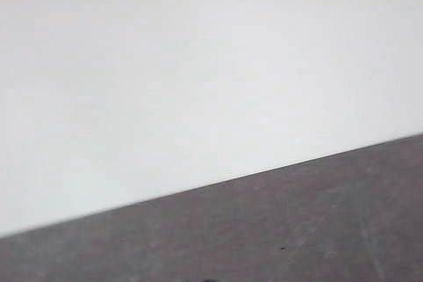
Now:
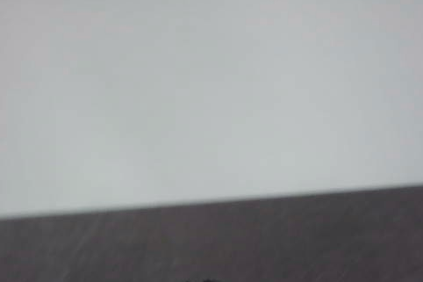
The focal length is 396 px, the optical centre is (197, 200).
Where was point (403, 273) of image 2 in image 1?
[379, 209]
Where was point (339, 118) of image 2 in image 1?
[294, 83]
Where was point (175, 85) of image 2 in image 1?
[130, 75]
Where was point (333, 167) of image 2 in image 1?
[299, 134]
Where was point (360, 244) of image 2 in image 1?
[335, 195]
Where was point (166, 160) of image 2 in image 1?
[133, 154]
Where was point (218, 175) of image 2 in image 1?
[188, 160]
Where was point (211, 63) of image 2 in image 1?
[161, 48]
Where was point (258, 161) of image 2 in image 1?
[224, 140]
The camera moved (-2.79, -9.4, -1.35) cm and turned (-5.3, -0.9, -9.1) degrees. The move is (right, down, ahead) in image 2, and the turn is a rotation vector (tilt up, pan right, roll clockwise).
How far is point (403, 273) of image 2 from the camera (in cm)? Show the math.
Match in image 1: (379, 209)
Lens distortion: small
Without the rotation = (379, 209) rotated by (5.3, 0.9, 9.1) degrees = (386, 202)
Disparity in y = 202 − 273 = -71 px
Pixels from centre = 202 − 200 = 2 px
Depth = (focal length × move down − pixels from centre × move ahead) ÷ disparity = (396 × (-9.4) − 2 × (-1.35)) ÷ (-71) = (-3722.4 − (-2.7)) ÷ (-71) = -3719.7 ÷ (-71) = 52.4 cm
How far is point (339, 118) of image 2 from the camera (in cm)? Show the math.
Match in image 1: (294, 83)
Lens distortion: small
Without the rotation = (294, 83) rotated by (5.3, 0.9, 9.1) degrees = (325, 60)
Disparity in y = 60 − 118 = -58 px
Pixels from centre = 60 − 200 = -140 px
Depth = (focal length × move down − pixels from centre × move ahead) ÷ disparity = (396 × (-9.4) − (-140) × (-1.35)) ÷ (-58) = (-3722.4 − 189) ÷ (-58) = -3911.4 ÷ (-58) = 67.4 cm
